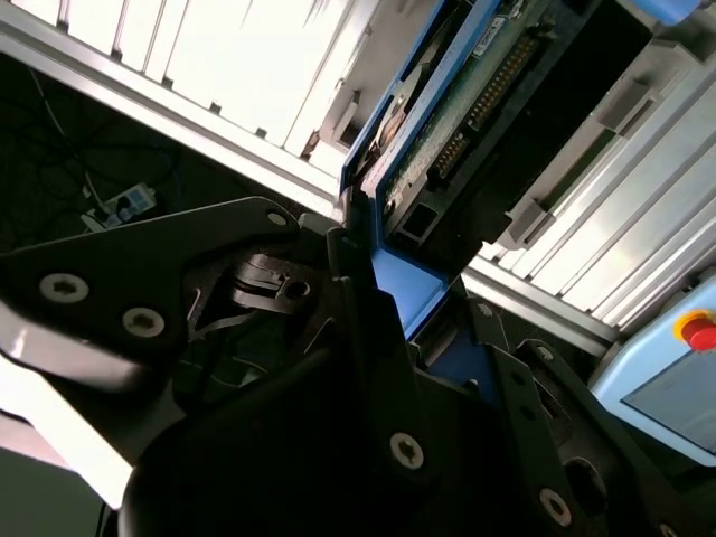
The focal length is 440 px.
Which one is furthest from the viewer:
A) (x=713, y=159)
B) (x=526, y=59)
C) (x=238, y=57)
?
(x=713, y=159)

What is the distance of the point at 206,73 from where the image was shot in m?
0.338

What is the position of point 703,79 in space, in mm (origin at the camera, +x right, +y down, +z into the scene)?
(263, -142, 333)

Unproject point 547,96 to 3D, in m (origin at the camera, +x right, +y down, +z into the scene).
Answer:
(0.047, -0.042, 0.108)

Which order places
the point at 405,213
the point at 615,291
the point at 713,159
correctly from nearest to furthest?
the point at 405,213
the point at 713,159
the point at 615,291

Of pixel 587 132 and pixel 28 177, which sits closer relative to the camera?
pixel 587 132

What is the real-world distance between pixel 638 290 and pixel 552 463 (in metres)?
0.427

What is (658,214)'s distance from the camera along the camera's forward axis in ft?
1.278

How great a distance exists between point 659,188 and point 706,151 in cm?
4.2

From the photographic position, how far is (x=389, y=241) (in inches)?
5.19

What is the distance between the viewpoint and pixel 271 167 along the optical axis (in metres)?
0.378

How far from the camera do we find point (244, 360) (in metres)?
1.535

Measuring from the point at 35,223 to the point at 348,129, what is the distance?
4.540 feet

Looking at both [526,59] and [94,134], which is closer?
[526,59]

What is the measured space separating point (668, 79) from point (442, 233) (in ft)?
1.005

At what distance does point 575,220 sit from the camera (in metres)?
0.394

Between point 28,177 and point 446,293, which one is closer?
point 446,293

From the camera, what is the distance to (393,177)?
0.507 feet

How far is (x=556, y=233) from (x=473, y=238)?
311 mm

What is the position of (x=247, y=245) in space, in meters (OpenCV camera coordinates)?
(-0.024, -0.005, 0.099)

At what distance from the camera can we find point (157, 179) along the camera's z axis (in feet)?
4.157

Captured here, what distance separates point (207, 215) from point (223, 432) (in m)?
0.052

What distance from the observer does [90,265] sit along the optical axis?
0.072m
